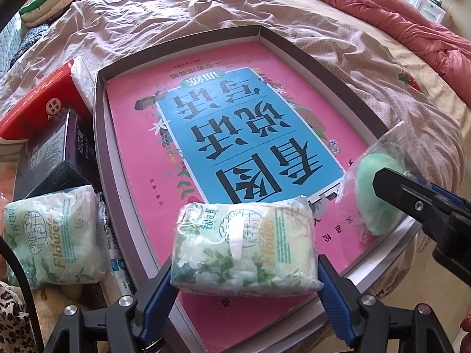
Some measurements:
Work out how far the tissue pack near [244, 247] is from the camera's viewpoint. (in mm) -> It's about 96 mm away.
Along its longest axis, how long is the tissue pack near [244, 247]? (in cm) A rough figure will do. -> 7 cm.
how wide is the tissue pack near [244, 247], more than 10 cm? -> nope
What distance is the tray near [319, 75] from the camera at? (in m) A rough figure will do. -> 0.19 m.
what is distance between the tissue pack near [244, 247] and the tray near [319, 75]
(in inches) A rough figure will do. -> It comes to 8 in.
